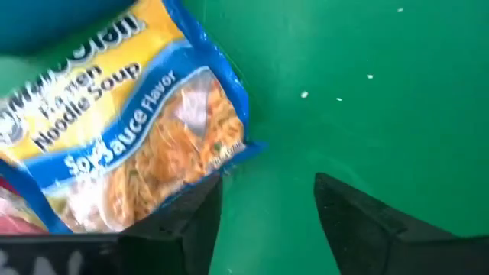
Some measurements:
- wrist cam up-down from the gripper axis to the blue packet near (x=126, y=145): 0.3 inches up.
- the blue packet near (x=126, y=145) left or right of hand: Left.
- the blue packet near (x=126, y=145) approach depth from fingertips: 1.1 inches.
